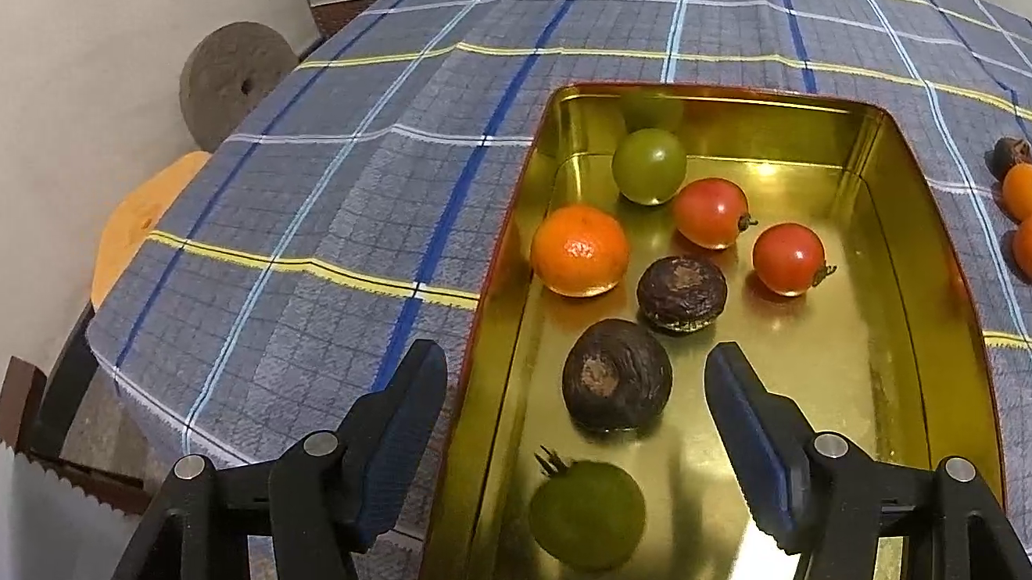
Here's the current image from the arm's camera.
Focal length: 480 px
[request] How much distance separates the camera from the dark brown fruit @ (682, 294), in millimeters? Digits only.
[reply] 179
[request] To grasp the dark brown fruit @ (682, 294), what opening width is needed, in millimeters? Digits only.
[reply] 35
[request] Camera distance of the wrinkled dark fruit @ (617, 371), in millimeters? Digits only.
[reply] 157
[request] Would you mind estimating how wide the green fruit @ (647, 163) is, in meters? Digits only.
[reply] 0.035
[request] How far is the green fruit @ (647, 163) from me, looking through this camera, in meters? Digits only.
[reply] 0.219
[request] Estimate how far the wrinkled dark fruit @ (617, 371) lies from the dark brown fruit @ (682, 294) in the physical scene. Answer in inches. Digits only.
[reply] 1.6
